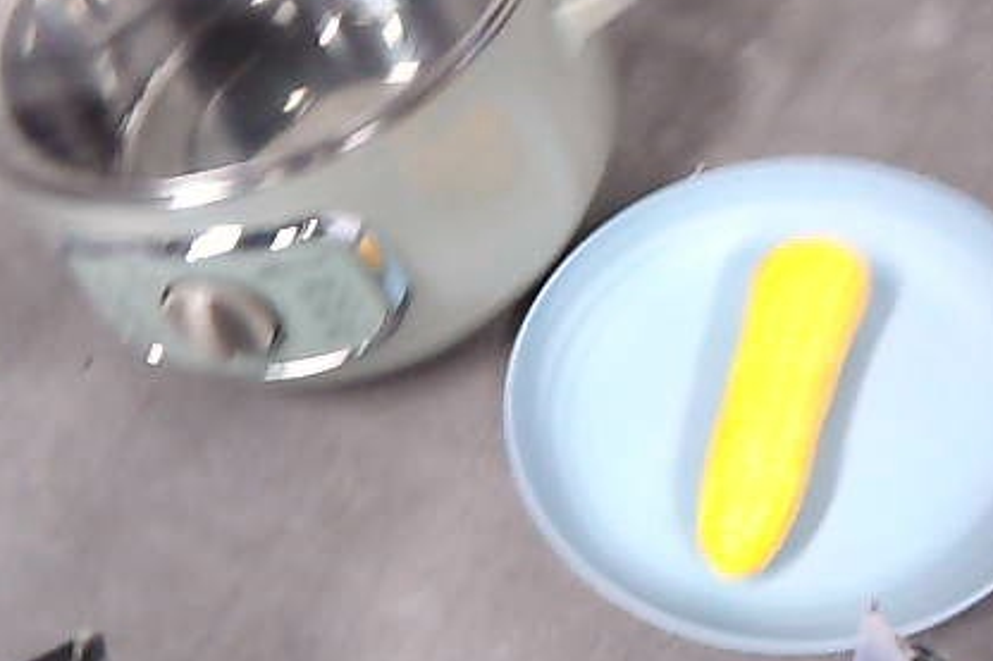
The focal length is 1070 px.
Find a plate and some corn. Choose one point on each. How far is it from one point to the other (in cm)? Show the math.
Plate: pixel (977, 313), depth ≈ 39.9 cm
Corn: pixel (779, 433), depth ≈ 36.4 cm
Gap in the image plane ≈ 9.3 cm
Depth gap = 39.9 − 36.4 = 3.5 cm
Total distance = √(gap in the image plane² + depth gap²) = √(9.3² + 3.5²) = 9.9 cm
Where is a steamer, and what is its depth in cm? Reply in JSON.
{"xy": [309, 101], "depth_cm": 49.6}
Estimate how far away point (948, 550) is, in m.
0.364
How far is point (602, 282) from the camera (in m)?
0.435
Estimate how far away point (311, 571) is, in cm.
42.4
